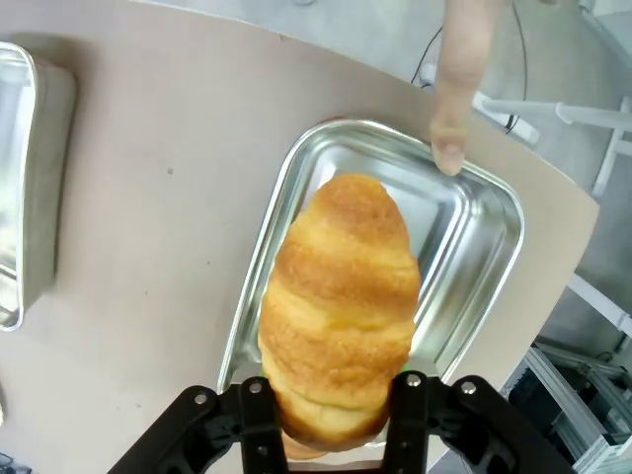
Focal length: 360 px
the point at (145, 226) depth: 0.209 meters
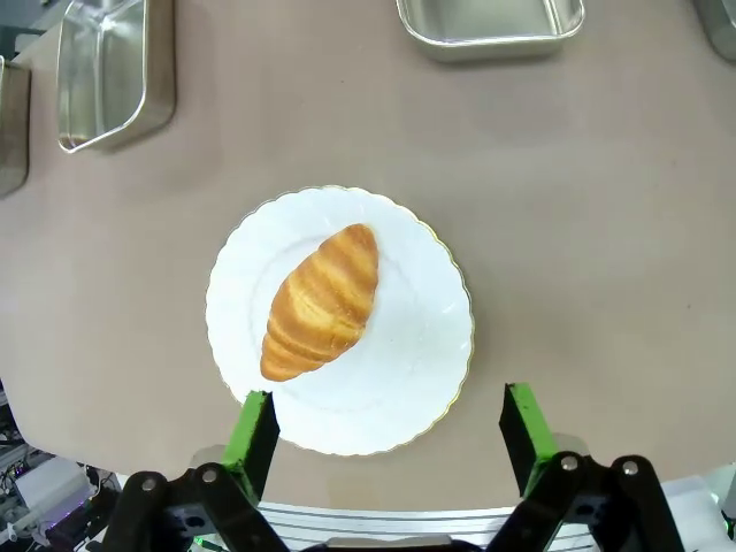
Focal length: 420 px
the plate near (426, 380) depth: 0.317 meters
